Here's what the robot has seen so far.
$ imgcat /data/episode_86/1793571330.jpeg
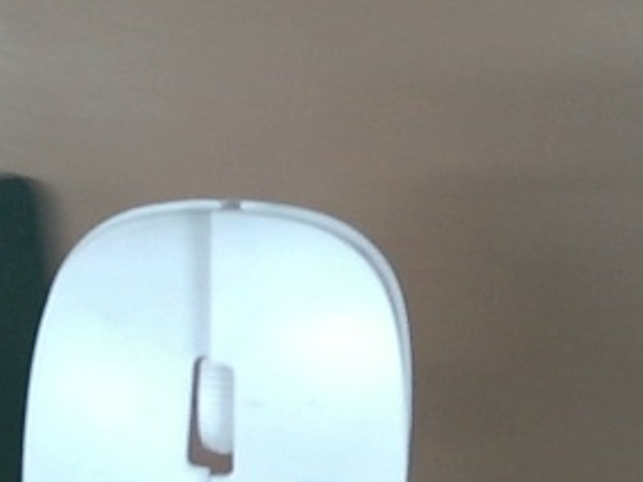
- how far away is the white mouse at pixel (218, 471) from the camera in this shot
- 12.0 cm.
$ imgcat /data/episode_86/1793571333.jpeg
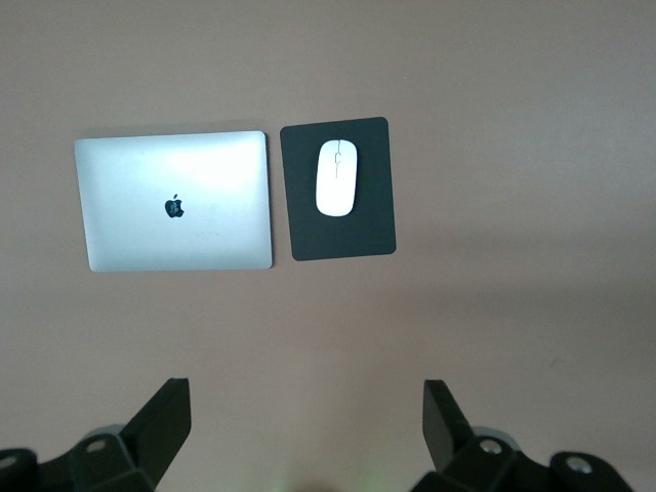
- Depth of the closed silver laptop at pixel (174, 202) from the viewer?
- 62.5 cm.
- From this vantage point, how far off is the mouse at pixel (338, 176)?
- 59.0 cm.
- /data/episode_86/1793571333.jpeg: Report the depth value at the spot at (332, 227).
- 62.4 cm.
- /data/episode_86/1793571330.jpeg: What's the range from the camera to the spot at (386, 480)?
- 12.2 cm.
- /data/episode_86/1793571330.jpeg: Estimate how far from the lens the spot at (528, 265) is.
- 26.6 cm.
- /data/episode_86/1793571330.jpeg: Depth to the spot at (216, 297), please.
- 11.9 cm.
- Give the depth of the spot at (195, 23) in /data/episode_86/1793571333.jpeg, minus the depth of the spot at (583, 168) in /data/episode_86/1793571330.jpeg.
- 32.6 cm.
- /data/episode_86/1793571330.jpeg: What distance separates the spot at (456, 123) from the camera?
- 26.1 cm.
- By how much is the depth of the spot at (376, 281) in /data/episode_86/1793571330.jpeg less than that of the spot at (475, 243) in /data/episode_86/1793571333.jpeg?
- 49.8 cm.
